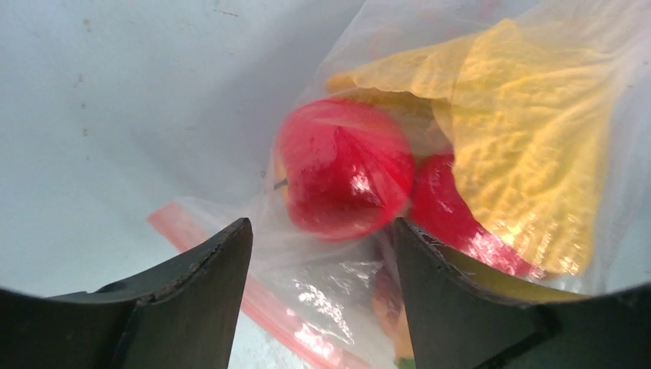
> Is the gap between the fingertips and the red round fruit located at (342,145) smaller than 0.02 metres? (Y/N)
N
